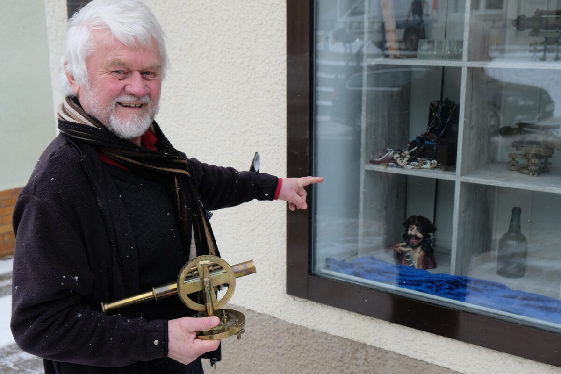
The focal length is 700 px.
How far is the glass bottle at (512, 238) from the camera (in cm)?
232.1
